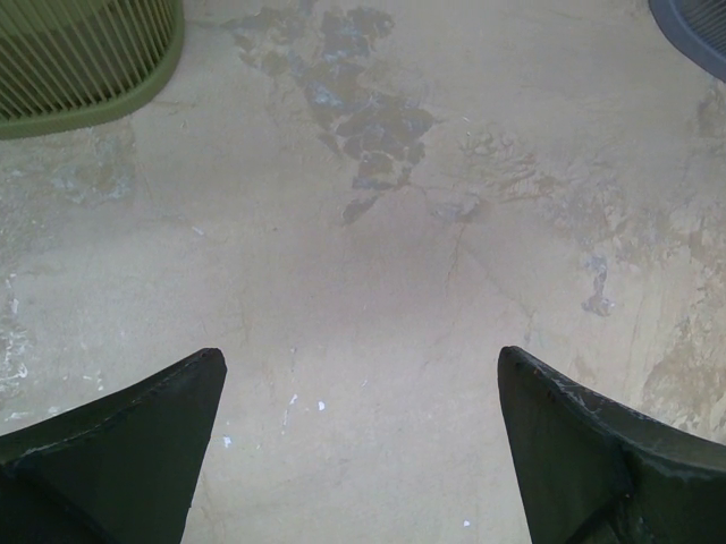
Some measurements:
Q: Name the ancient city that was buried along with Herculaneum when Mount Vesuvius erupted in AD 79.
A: The city was Pompeii.
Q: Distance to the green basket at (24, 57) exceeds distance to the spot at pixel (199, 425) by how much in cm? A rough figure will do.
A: Roughly 12 centimetres.
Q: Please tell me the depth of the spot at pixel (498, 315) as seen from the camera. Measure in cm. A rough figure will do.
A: Roughly 42 centimetres.
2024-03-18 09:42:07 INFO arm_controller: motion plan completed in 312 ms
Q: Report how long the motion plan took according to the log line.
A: 312 ms
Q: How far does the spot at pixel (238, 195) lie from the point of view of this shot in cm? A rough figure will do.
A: Roughly 36 centimetres.
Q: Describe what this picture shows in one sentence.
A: Two dark gripper fingers reach in from the bottom corners over a worn, stained pale surface, with parts of a green and a blue-grey ribbed container at the top corners.
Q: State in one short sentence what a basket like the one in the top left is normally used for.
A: It is normally used for holding or carrying things.
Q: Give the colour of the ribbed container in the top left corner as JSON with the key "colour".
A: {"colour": "green"}
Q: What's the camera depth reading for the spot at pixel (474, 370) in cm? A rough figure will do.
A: Roughly 41 centimetres.
